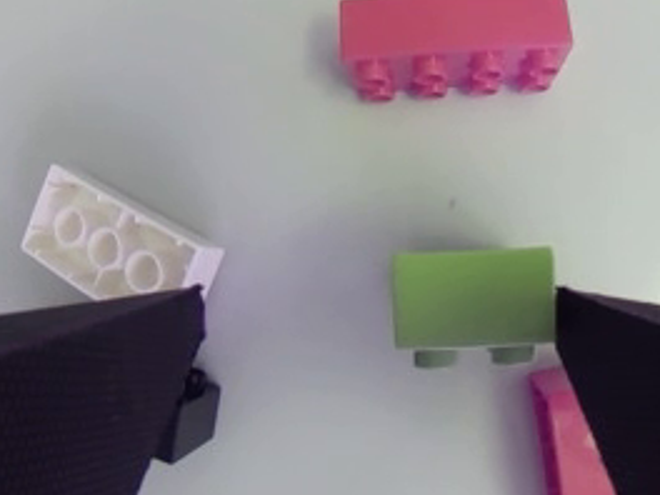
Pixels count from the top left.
Q1. Which sits closer to the camera, the white brick seen at 118,236 or the small lime-green brick seen at 478,298, in this frame?
A1. The small lime-green brick

Q2. How far away from the viewer does the long red brick seen at 458,41 sit?
A2. 139 mm

Q3. Q: distance between the white brick seen at 118,236 and the surface at 208,418?
A3. 63 mm

Q4. Range to the surface at 368,443?
A4. 172 mm

Q5. Depth reading at the surface at 133,333?
A5. 88 mm

Q6. Which object has the greater depth, the surface at 111,16 or the surface at 93,411?
A6. The surface at 111,16

Q7. So is the surface at 341,386 further from the camera than 84 mm, would you say?
A7. Yes

